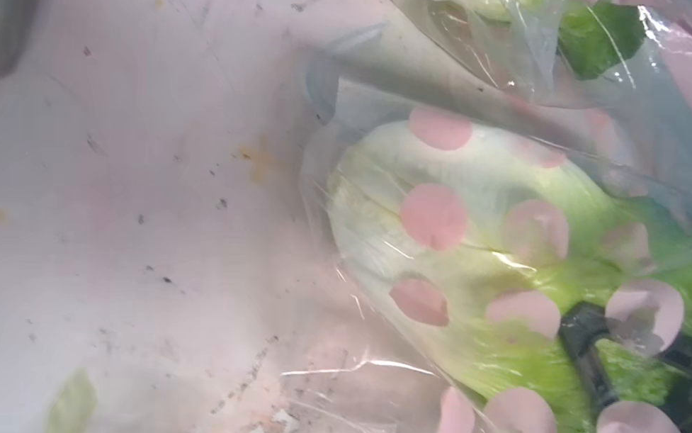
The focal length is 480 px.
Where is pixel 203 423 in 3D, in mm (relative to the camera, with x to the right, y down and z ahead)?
(-63, 86, 205)

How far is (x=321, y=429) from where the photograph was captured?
22.7 centimetres

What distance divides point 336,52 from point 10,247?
180 mm

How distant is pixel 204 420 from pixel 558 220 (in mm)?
170

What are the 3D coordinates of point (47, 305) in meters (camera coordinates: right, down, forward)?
(-0.120, 0.034, 0.188)

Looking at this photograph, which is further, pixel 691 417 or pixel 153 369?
pixel 153 369

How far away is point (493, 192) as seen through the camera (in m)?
0.193

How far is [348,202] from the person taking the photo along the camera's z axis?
0.652 feet

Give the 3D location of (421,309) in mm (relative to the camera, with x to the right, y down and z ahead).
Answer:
(31, 37, 196)

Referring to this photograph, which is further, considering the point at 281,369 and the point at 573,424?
the point at 281,369

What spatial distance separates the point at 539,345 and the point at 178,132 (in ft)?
0.588

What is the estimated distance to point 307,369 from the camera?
22.9 cm

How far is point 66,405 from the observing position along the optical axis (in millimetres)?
185

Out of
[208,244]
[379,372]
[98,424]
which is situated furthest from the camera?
[379,372]

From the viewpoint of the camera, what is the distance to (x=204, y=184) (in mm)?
225

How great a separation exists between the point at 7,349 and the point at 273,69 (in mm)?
166

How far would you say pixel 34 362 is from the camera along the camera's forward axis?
183mm

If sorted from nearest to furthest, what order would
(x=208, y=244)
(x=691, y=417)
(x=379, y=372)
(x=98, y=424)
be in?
(x=691, y=417) < (x=98, y=424) < (x=208, y=244) < (x=379, y=372)

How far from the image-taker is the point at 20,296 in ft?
0.607

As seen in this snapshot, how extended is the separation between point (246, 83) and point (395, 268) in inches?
4.66

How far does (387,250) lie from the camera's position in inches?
7.71

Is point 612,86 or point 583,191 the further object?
point 612,86
